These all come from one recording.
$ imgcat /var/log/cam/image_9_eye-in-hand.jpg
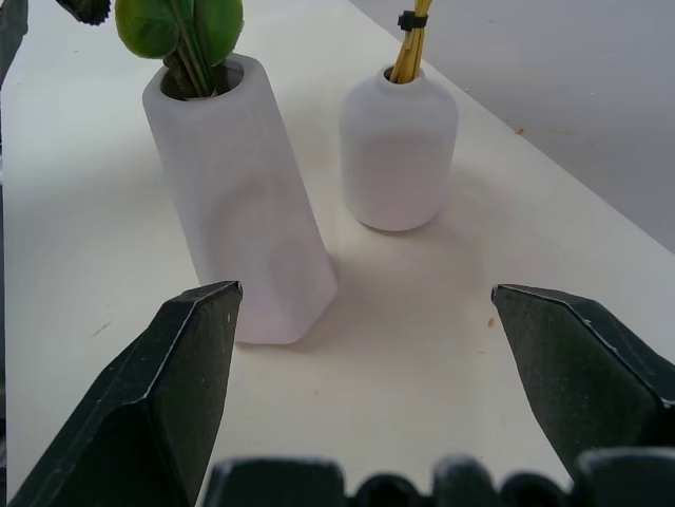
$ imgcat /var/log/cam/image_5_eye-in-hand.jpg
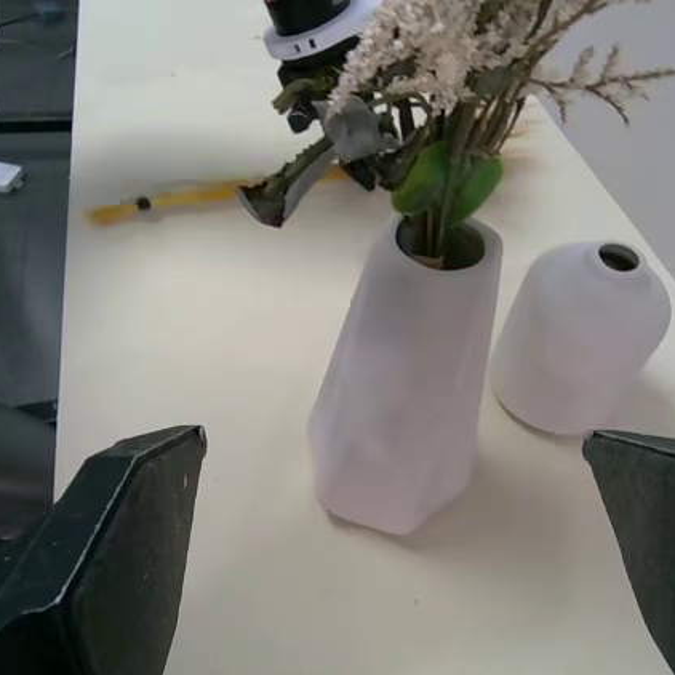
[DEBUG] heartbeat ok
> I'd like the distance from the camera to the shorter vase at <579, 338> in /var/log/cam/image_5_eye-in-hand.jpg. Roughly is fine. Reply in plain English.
Depth: 29 centimetres.
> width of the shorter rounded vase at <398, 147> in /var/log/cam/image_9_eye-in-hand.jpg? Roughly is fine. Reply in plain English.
Roughly 7 centimetres.
